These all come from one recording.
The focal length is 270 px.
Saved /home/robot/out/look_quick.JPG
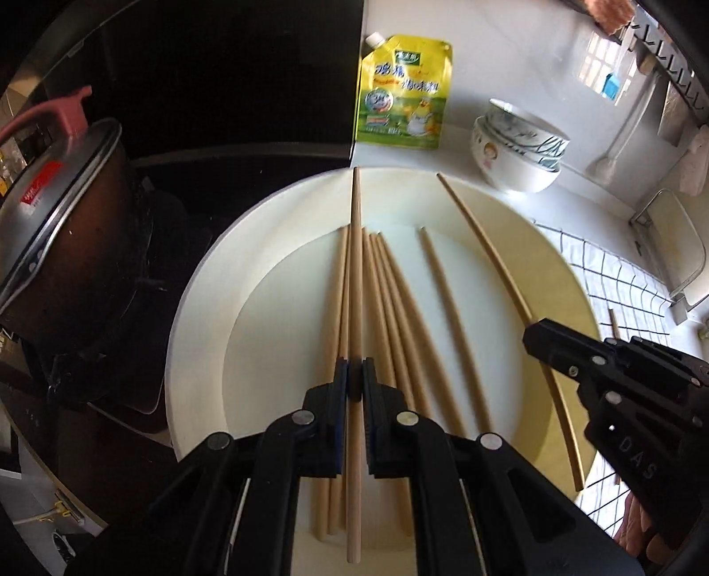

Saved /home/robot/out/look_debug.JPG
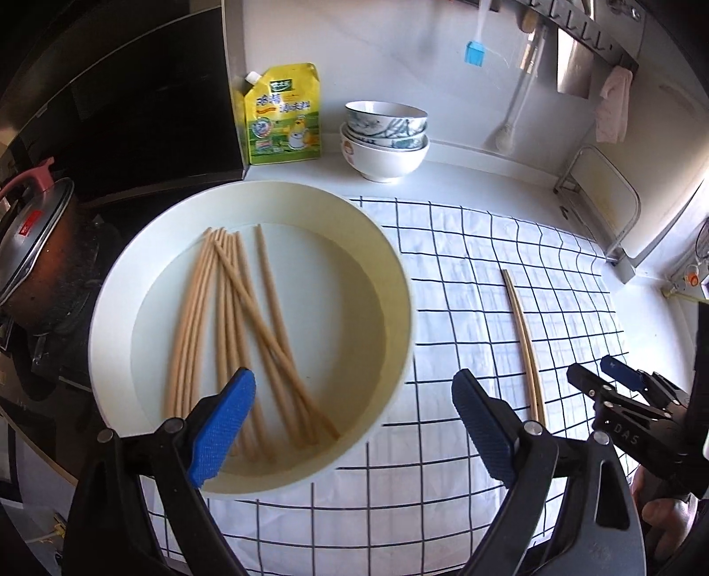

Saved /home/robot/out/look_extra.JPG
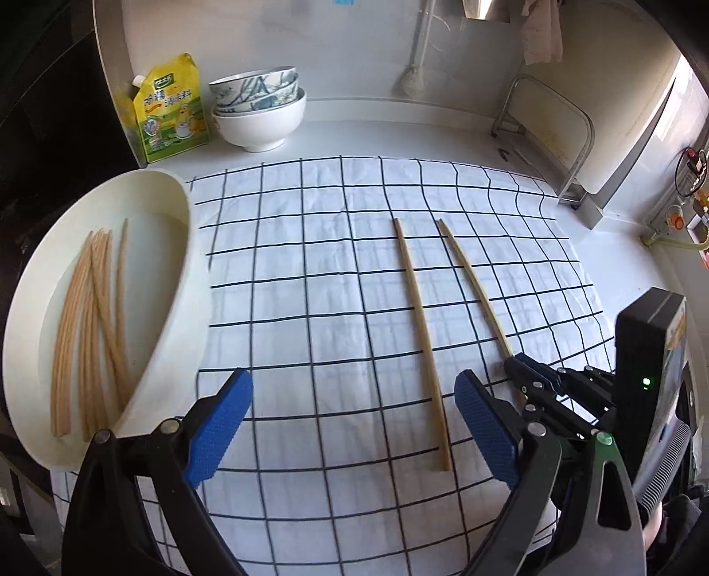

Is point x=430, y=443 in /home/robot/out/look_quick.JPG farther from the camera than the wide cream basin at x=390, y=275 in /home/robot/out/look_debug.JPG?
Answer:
no
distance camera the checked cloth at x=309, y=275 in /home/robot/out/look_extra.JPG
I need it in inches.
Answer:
9.3 in
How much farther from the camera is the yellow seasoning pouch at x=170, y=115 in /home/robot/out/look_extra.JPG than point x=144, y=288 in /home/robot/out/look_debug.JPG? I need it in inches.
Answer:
2.2 in
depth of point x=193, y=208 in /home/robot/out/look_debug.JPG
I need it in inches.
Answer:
9.8 in
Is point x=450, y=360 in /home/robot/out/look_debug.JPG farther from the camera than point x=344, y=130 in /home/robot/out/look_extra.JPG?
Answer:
no
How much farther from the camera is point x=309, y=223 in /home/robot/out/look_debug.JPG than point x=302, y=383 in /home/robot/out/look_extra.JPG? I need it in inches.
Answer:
4.0 in
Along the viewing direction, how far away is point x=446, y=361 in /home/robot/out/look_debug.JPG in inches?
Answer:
10.0 in
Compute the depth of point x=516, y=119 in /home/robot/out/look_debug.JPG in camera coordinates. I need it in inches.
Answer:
14.1 in
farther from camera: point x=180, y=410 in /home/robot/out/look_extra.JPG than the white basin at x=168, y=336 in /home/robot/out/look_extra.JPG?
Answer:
yes
